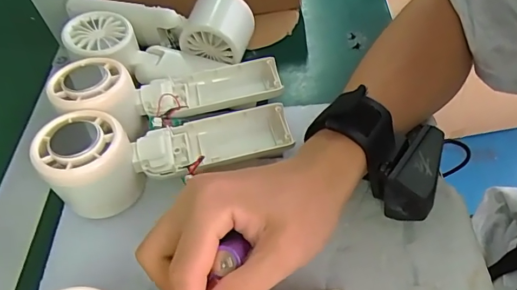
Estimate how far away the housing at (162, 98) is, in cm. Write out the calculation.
Edge pixels: (45, 92), (282, 92)
Physical size ~ 18.5 cm
Apparent size = 282 - 45 = 237 px
Focal length ~ 420 px
Distance from the camera = focal length * physical size / apparent size = 420 * 18.5 / 237 = 32.8 cm
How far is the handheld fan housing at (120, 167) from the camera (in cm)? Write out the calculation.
Edge pixels: (50, 189), (279, 103)
Physical size ~ 17.3 cm
Apparent size = sqrt((279 - 50)**2 + (189 - 103)**2) = 245 px
Distance from the camera = focal length * physical size / apparent size = 420 * 17.3 / 245 = 29.7 cm
